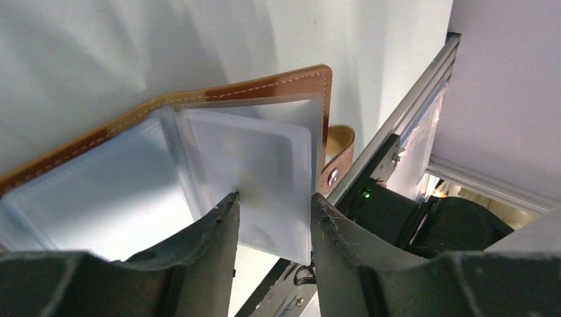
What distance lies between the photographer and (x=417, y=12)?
12.01 inches

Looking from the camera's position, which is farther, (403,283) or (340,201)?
(340,201)

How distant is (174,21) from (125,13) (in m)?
0.020

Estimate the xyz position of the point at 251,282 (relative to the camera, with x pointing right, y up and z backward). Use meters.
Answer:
(-0.025, -0.104, -0.252)

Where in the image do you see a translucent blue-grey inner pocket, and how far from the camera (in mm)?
[258,161], 131 mm

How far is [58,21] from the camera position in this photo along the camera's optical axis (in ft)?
0.299

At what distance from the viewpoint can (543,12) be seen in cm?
37.9

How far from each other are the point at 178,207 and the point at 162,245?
0.257ft

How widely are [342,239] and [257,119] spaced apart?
0.196ft

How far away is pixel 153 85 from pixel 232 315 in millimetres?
206

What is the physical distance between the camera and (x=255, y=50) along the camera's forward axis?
15.8 cm

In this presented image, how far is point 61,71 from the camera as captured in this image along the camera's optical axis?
9.6cm

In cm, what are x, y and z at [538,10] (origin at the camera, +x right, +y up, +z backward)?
(32.4, 18.6, -38.0)

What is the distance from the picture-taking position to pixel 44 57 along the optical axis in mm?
92

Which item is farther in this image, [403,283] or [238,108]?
[238,108]

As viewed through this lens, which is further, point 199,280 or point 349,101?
point 349,101

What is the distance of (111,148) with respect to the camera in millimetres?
119

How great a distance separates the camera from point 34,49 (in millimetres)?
89
